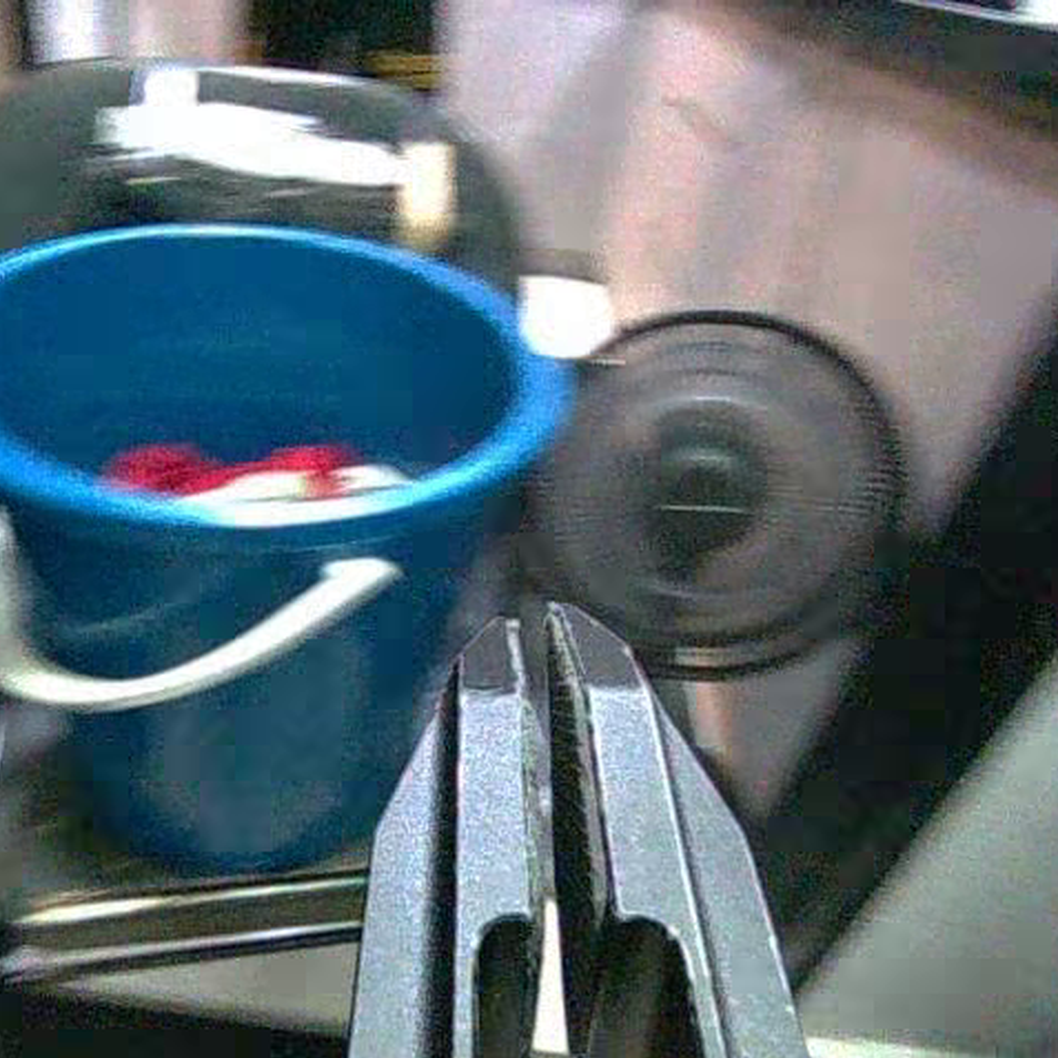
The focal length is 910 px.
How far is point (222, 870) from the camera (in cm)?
50.7
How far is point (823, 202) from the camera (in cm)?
98.0
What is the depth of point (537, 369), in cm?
45.6
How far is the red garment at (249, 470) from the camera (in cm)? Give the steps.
Real size ~ 14.8 cm
Endpoints: (105, 470), (336, 470)
Size in pixels = 336 - 105 = 231 px
Distance from the camera = focal length * real size / size in pixels = 910 * 14.8 / 231 = 58.3 cm
